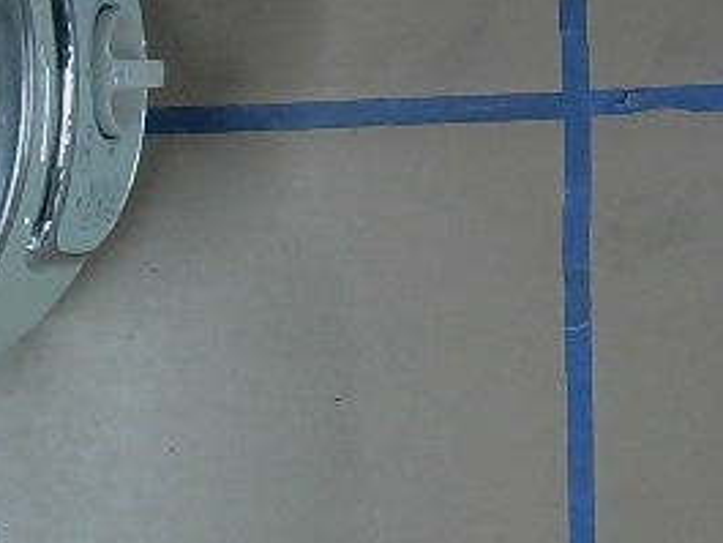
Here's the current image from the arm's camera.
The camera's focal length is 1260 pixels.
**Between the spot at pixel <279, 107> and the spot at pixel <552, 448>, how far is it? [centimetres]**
I'd say 16.7 cm.

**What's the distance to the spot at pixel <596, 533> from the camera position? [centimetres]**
It's 49.1 cm away.

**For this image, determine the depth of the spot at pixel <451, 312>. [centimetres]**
That's 47.9 cm.

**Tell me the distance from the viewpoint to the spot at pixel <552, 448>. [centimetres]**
The spot at pixel <552, 448> sits about 48.6 cm away.

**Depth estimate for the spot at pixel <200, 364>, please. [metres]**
I'd estimate 0.486 m.

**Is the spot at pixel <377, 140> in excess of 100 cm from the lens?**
Nope

